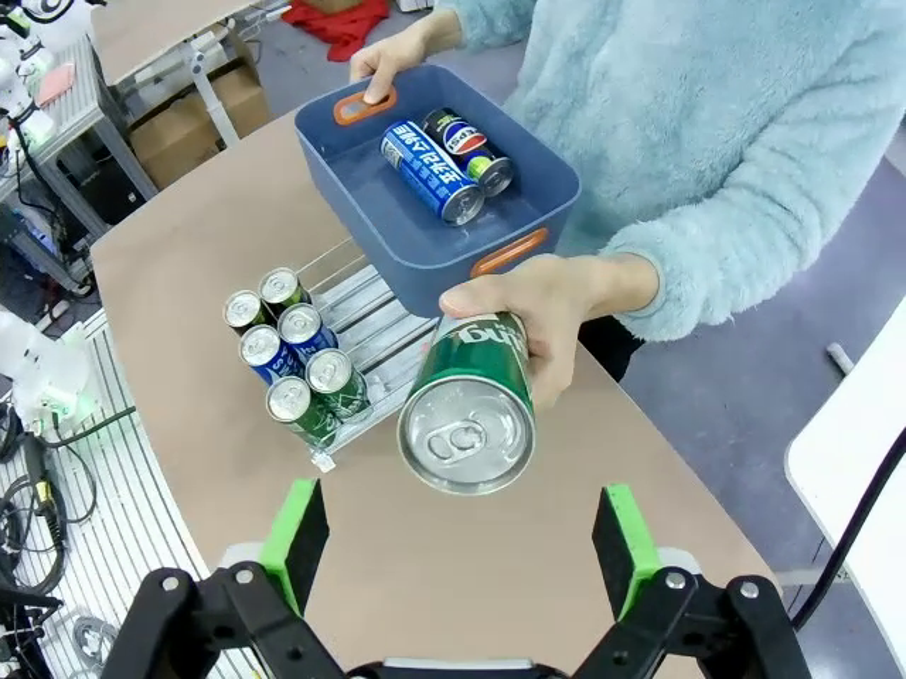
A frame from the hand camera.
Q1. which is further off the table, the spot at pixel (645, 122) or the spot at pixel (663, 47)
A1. spot at pixel (663, 47)

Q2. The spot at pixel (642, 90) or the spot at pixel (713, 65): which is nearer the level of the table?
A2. spot at pixel (642, 90)

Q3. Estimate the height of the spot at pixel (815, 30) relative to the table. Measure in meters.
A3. 0.465

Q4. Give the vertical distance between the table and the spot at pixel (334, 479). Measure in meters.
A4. 0.000

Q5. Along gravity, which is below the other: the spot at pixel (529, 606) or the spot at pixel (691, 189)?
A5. spot at pixel (529, 606)

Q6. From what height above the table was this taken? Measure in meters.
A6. 0.637

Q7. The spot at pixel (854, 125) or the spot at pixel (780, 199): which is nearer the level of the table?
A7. spot at pixel (780, 199)

